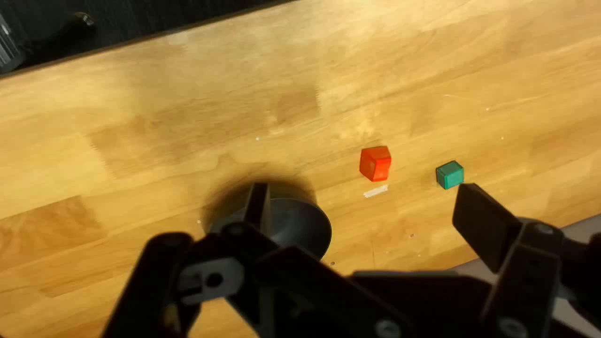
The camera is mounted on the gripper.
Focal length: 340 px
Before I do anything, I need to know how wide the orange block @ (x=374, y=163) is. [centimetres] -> 4.3 centimetres
